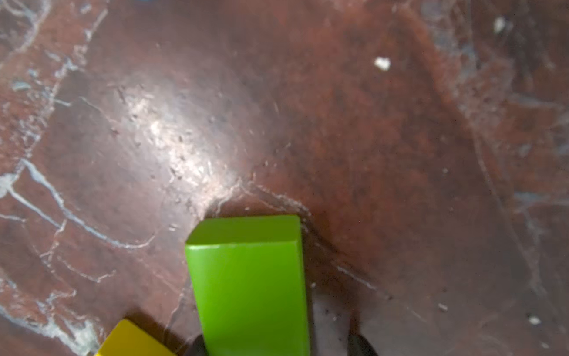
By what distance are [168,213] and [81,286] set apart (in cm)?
4.5

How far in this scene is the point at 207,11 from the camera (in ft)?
0.23

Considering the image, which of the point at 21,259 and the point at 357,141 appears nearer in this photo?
the point at 357,141

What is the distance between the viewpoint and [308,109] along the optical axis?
0.248ft

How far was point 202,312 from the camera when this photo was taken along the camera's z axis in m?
0.08

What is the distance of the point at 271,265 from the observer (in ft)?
0.24

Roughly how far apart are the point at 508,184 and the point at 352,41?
5.3 centimetres

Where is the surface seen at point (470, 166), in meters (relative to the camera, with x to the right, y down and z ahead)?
(0.048, -0.003, 0.077)

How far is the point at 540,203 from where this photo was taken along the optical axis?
0.08 m

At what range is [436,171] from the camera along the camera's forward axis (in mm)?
78

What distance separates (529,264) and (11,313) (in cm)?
17.4

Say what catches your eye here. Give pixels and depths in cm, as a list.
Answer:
- loose lime green block (251, 314): 7.8 cm

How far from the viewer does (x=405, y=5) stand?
67mm

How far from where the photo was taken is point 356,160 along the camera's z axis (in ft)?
0.26

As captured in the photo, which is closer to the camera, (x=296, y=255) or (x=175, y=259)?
(x=296, y=255)

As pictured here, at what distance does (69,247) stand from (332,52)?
0.10m

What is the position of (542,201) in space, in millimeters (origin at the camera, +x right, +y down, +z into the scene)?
(67, 6, 78)
